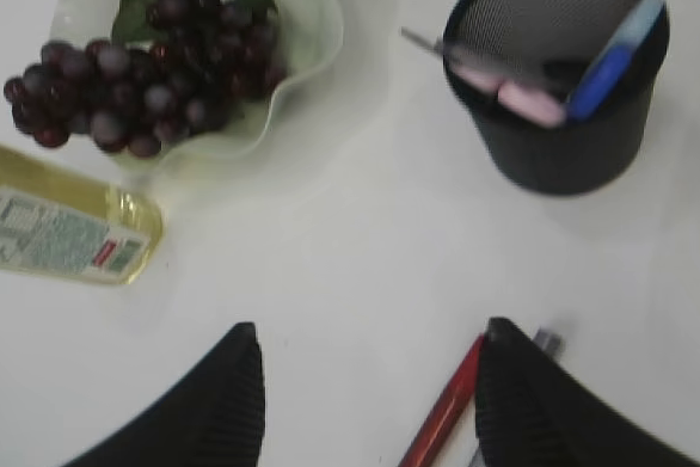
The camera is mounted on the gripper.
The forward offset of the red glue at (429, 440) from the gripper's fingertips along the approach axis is 11.3 centimeters.
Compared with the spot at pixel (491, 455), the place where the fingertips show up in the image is higher.
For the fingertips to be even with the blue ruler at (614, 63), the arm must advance 11.4 centimeters.
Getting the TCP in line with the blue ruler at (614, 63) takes 9.2 centimeters to the right and 3.5 centimeters up.
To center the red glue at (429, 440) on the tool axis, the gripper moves 3.2 centimeters to the right and 14.4 centimeters down.
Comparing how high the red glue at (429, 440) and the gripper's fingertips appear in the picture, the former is lower.
